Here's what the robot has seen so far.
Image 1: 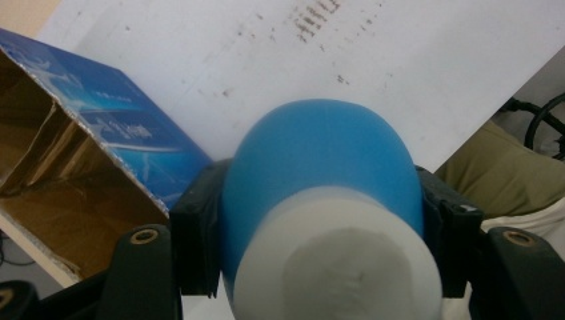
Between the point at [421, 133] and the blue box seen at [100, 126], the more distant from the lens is the point at [421, 133].
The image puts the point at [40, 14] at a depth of 0.384m.
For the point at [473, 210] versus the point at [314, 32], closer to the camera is the point at [473, 210].
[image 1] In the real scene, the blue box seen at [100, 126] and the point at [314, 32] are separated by 0.255m, point to point.
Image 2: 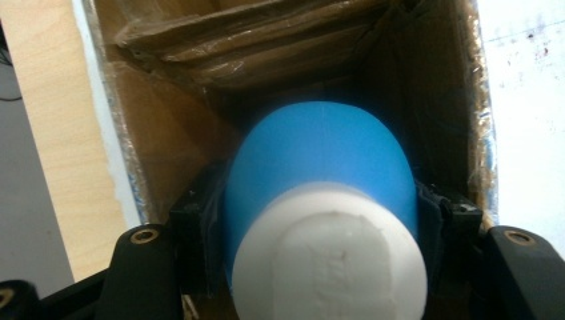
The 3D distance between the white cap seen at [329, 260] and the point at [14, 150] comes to 1.342m.
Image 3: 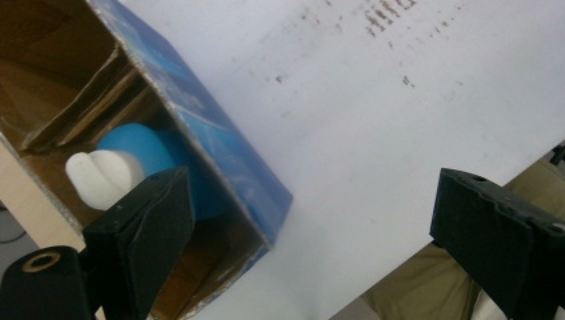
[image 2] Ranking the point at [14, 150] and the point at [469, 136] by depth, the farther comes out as the point at [14, 150].
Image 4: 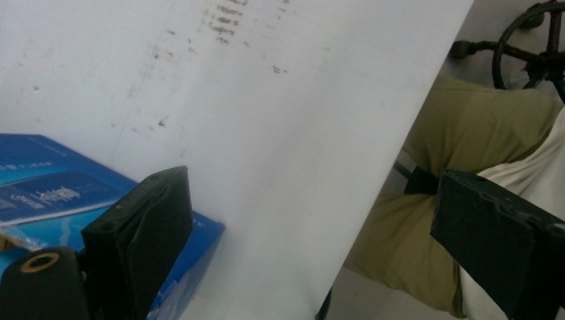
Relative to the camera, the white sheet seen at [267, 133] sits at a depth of 0.327m.
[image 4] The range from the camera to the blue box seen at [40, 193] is 0.222m.
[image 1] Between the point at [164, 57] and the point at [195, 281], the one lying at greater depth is the point at [164, 57].
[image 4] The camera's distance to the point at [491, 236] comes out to 0.071m.
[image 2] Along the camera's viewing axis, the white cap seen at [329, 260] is 0.055m out.
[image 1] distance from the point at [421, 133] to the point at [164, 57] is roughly 0.338m
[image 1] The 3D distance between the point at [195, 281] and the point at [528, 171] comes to 0.546m.
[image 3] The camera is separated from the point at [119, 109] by 0.234m.
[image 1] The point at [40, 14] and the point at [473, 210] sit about 0.527m from each other.
